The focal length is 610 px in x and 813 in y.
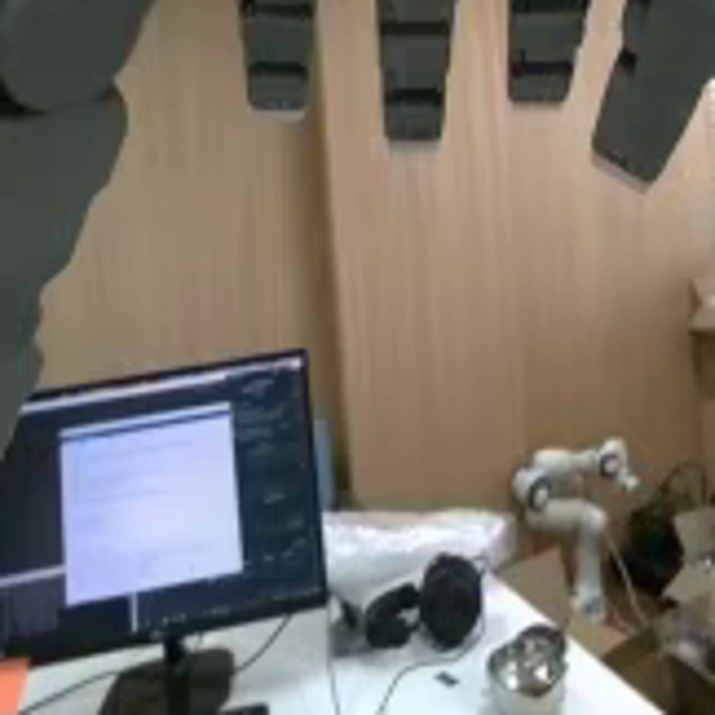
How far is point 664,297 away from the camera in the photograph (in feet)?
10.17

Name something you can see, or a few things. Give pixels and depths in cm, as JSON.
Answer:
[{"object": "monitor", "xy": [152, 509], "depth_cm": 99.6}, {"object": "metal pot", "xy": [527, 677], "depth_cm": 83.5}]

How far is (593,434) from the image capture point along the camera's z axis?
2981 millimetres

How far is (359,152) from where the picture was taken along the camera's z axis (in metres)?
2.64

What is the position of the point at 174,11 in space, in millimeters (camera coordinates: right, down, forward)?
(-797, -1136, 2582)

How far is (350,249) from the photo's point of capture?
262.5cm

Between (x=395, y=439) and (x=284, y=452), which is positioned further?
(x=395, y=439)

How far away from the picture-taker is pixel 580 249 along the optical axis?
297.9cm

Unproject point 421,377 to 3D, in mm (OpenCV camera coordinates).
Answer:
(286, 64, 2706)

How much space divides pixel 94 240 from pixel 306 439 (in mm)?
1836

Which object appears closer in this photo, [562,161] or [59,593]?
[59,593]

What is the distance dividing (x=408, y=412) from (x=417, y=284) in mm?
432

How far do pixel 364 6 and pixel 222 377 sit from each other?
2045 millimetres

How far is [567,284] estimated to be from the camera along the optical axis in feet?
9.69

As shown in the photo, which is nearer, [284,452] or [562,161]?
[284,452]

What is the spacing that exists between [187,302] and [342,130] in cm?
87.0

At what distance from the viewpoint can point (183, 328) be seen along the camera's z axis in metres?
2.59

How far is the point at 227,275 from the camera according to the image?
263.7 centimetres
